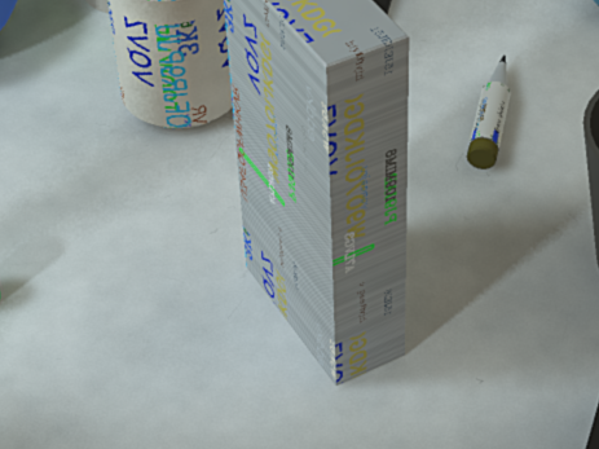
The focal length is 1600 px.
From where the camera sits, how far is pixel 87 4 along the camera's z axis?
3.102ft

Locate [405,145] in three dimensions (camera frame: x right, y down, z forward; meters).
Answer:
(0.043, -0.032, 0.649)

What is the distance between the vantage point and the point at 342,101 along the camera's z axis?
61.5 centimetres

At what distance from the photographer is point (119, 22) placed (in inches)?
32.27

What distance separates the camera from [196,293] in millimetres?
773

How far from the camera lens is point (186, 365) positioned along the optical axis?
74.0 centimetres

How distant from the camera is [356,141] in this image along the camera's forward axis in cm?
63.3

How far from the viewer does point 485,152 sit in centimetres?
81.9

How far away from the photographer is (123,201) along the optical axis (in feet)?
2.70

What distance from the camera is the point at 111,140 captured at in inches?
33.72
